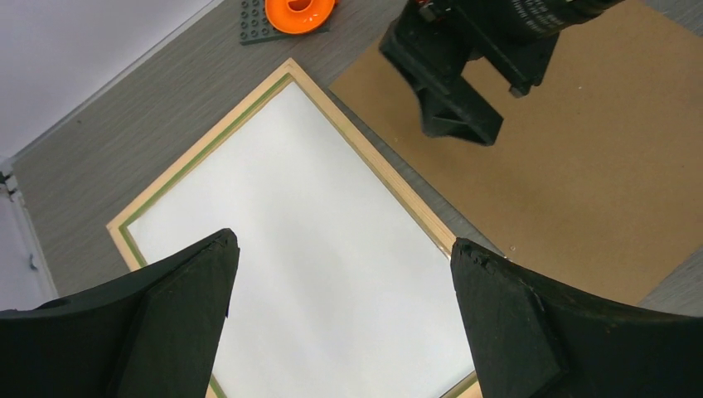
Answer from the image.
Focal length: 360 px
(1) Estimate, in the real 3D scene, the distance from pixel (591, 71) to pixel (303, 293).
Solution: 410 millimeters.
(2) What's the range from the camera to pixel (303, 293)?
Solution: 421 millimeters.
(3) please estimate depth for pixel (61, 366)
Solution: 59 millimeters.
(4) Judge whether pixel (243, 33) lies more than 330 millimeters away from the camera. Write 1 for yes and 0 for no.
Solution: 1
